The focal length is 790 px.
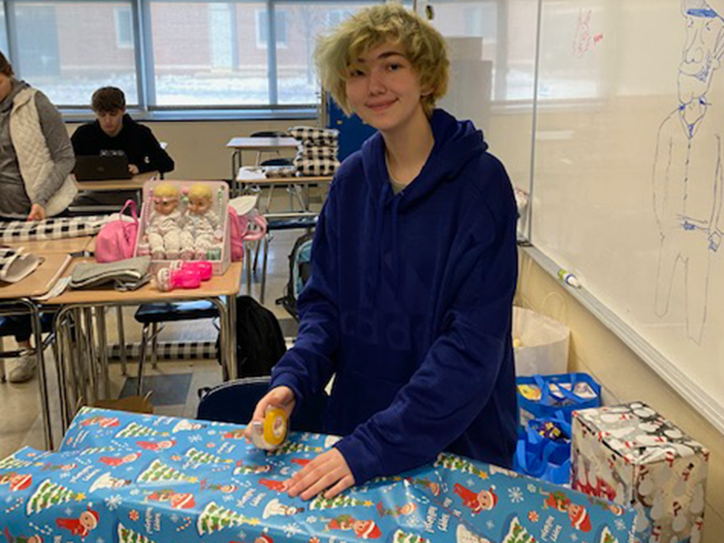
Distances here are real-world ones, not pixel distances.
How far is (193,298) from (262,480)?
149 cm

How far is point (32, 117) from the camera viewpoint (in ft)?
10.7

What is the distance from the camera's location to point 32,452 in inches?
44.6

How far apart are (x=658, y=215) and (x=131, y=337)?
3108mm

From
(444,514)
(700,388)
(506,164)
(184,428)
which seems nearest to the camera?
(444,514)

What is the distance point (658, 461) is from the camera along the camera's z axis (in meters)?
1.64

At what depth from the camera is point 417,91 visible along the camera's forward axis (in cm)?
130

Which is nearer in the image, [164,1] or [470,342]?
[470,342]

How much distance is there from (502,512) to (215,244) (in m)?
1.84

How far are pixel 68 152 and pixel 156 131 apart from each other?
15.8 ft

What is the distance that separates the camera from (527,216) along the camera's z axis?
9.76 ft

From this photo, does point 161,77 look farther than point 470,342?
Yes

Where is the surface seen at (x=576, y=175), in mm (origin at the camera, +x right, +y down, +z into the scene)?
(665, -296, 2438)

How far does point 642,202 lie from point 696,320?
1.24 ft

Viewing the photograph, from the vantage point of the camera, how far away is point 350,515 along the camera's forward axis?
1.00 metres

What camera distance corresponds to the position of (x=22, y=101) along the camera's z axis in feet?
10.6

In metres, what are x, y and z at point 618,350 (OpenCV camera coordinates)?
(0.70, 0.21, 2.14)

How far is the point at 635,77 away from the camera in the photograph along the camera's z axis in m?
2.00

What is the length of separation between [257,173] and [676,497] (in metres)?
3.79

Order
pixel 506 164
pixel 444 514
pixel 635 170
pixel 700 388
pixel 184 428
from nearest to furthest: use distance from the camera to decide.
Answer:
1. pixel 444 514
2. pixel 184 428
3. pixel 700 388
4. pixel 635 170
5. pixel 506 164

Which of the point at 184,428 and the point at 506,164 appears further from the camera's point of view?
the point at 506,164

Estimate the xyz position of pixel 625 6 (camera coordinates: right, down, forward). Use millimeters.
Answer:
(690, -693, 2055)

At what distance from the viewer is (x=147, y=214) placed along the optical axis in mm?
2696
